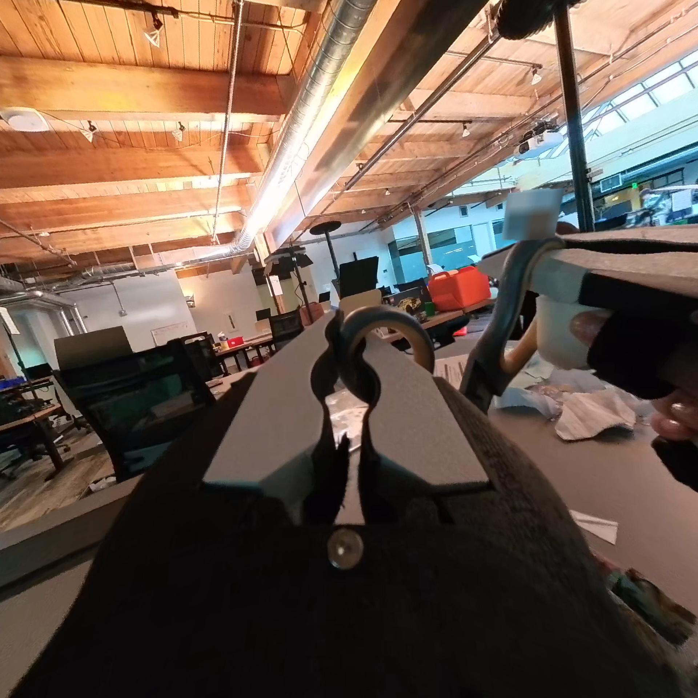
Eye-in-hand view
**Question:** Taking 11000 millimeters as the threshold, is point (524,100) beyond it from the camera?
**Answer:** no

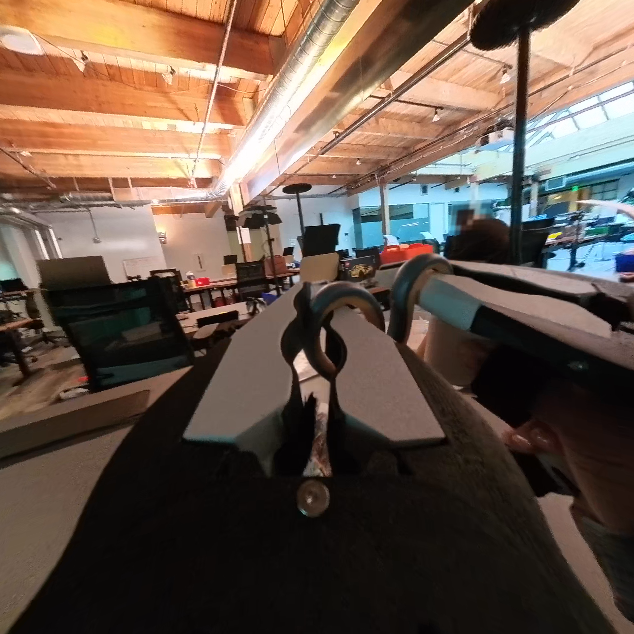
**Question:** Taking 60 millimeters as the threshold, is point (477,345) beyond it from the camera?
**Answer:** yes

